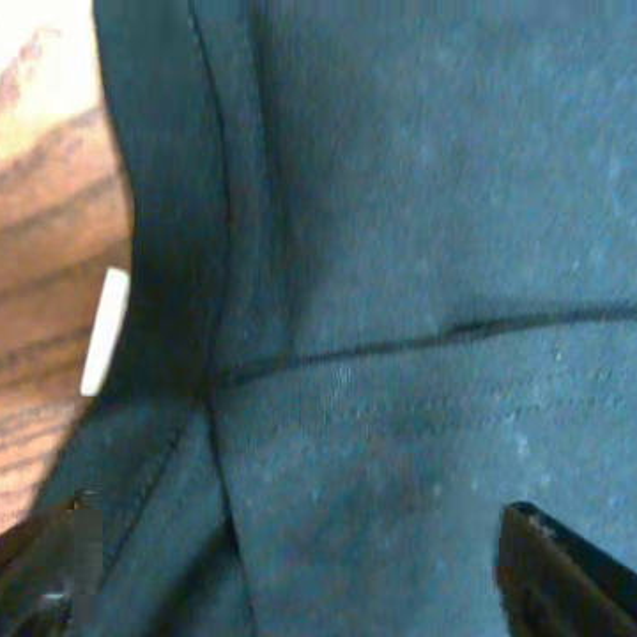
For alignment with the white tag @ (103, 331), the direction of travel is left.
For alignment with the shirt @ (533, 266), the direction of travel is right.
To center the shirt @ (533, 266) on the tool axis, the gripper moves 5 centimeters to the right and 3 centimeters up.
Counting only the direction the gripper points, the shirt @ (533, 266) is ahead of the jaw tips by 5 centimeters.
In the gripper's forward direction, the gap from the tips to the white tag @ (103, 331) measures 3 centimeters.
